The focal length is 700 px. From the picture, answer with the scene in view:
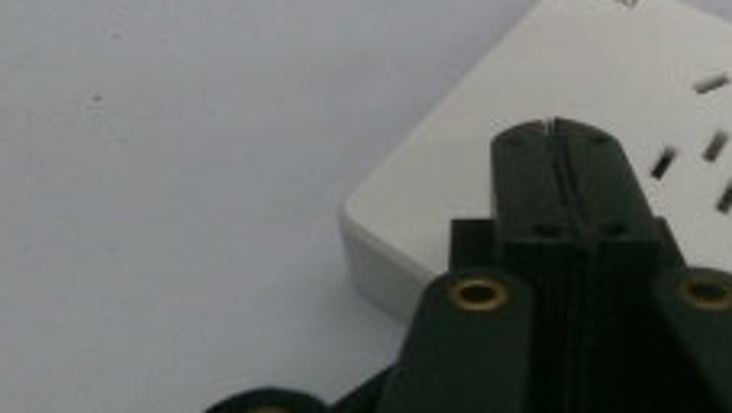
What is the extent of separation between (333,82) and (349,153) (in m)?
0.02

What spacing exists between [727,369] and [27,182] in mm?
152

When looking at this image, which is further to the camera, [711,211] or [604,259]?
[711,211]

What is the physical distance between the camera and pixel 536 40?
14.1 centimetres

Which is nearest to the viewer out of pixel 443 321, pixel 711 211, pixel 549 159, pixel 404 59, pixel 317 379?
pixel 443 321

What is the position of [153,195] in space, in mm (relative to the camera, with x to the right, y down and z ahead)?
(-45, -3, 161)

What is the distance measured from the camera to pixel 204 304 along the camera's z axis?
14.5 centimetres

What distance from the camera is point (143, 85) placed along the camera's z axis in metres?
0.18

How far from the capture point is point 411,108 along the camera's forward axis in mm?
167

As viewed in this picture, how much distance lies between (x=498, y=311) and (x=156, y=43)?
5.78 inches

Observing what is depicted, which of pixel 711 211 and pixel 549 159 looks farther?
pixel 711 211

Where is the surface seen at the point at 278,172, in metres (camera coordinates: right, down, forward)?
(-0.019, -0.008, 0.160)

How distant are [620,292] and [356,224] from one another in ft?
0.18

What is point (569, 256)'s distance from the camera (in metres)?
0.08

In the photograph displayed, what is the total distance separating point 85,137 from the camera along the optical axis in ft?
0.57

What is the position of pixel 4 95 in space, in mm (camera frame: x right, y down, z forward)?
(-86, -28, 183)

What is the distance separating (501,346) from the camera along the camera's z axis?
63 mm

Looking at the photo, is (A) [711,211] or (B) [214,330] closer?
(A) [711,211]

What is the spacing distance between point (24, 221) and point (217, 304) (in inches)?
1.93

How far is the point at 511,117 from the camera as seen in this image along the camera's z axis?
0.13 metres

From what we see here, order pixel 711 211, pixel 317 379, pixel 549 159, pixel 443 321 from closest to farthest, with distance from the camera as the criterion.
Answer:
pixel 443 321
pixel 549 159
pixel 711 211
pixel 317 379

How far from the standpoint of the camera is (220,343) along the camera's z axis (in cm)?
14.0
